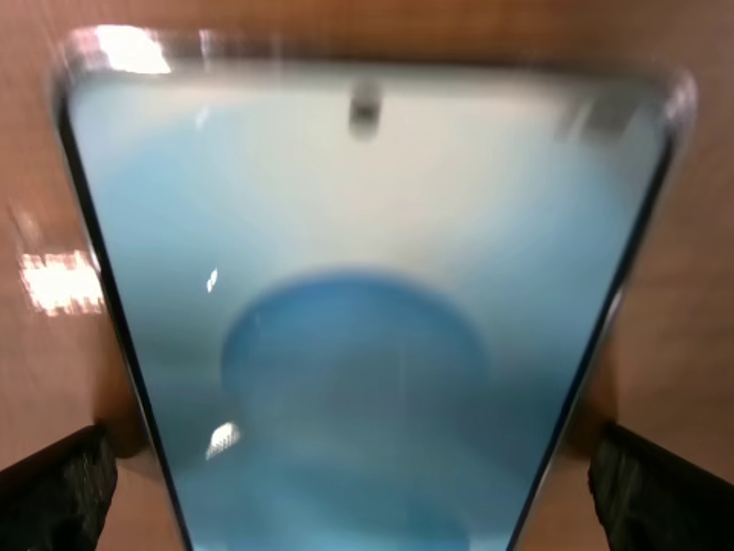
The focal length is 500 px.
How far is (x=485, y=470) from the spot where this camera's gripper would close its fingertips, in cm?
2.8

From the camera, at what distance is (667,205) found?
2.78 inches

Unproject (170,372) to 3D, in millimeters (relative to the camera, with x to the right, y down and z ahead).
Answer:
(-35, 17, 86)

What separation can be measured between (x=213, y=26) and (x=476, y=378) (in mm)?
67

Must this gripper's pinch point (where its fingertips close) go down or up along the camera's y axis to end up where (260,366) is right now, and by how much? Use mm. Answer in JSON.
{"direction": "up", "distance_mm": 18}

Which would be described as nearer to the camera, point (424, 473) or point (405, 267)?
point (405, 267)

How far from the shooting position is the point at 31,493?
7.0cm

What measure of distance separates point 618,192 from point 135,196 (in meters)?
0.068

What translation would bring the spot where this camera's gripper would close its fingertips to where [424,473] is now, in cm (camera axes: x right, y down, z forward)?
(1.4, 0.6, 0.6)

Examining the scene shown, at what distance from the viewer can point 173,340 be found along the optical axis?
82mm

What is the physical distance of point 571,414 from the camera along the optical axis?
9.3cm

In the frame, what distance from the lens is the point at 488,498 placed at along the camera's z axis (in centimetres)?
10.6

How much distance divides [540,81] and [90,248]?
2.65 inches

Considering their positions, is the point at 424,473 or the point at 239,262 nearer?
the point at 239,262

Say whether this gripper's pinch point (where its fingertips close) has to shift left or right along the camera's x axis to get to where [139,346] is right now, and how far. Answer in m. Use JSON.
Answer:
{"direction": "left", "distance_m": 0.036}

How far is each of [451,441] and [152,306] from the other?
6.0cm

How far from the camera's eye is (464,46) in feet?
0.195

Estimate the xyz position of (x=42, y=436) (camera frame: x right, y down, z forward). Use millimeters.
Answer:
(-66, 33, 98)

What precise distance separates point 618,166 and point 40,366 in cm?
10.0

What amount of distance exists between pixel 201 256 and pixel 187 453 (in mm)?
47

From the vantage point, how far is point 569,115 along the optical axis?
0.209 ft

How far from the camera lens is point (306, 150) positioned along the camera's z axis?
0.215 feet

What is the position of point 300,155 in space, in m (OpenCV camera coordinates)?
(-0.009, -0.016, 0.066)

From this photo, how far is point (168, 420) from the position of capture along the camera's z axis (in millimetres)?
93
